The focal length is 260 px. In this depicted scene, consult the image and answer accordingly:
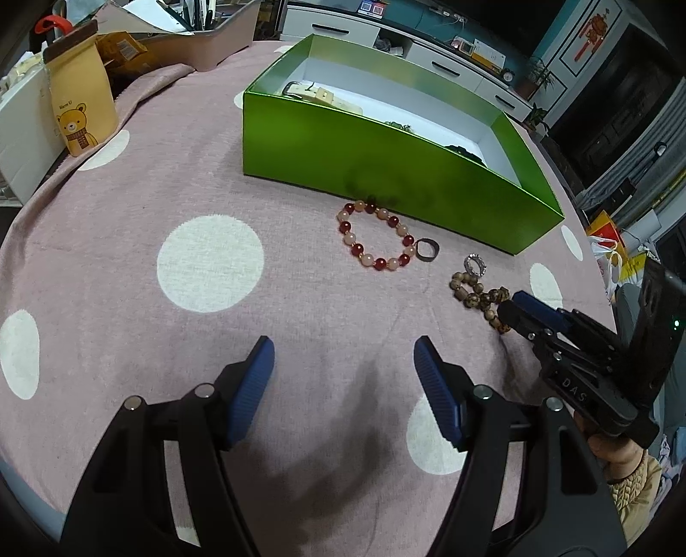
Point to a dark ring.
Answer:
(427, 248)

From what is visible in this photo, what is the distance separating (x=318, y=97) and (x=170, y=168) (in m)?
0.13

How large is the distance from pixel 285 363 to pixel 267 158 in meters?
0.14

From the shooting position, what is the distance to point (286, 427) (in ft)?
0.40

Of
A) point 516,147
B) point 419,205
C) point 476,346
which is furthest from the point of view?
point 516,147

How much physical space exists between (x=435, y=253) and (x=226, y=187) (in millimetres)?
169

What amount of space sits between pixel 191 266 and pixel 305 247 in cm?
7.6

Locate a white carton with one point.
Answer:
[21, 142]

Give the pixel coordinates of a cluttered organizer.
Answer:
(206,38)

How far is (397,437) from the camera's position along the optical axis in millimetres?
133

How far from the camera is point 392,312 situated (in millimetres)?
169

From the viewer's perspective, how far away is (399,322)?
0.17 metres

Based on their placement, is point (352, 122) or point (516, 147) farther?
point (516, 147)

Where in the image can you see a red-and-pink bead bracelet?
[375, 238]

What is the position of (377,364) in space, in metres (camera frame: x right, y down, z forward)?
(0.021, 0.056, 0.151)

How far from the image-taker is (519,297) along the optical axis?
0.18 m

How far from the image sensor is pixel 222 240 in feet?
0.52

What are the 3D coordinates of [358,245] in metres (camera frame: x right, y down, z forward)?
(0.010, -0.018, 0.178)

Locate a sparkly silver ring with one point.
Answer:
(475, 265)

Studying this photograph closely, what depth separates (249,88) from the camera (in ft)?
0.41

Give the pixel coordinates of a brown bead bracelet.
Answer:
(471, 291)

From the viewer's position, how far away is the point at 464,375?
8.7 centimetres

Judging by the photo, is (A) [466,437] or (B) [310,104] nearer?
(A) [466,437]
